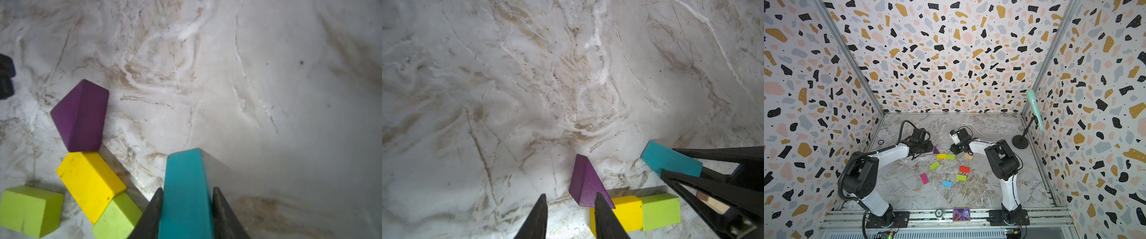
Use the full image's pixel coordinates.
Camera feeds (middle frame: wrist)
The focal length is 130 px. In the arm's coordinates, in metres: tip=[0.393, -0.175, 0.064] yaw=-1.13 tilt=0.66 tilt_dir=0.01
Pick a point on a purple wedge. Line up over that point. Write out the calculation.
Purple wedge: at (586, 184)
Where the gripper would land: (556, 180)
Offset right in the picture ≈ 0.022 m
Offset up in the picture ≈ 0.002 m
Picture right, in the arm's axes = (cos(yaw), sin(yaw)) = (cos(-1.13), sin(-1.13)) = (0.427, -0.904)
Picture up, in the arm's axes = (-sin(yaw), cos(yaw)) = (0.904, 0.427)
Move = offset right × picture right + offset up × picture up = 0.022 × (0.427, -0.904) + 0.002 × (0.904, 0.427) = (0.011, -0.019) m
New position = tip + move = (0.393, -0.175) + (0.011, -0.019) = (0.404, -0.194) m
Length of the move = √(0.011² + (-0.019)²) = 0.022 m
Lined up before the move (within 0.02 m)? 0.022 ≥ 0.02, so no
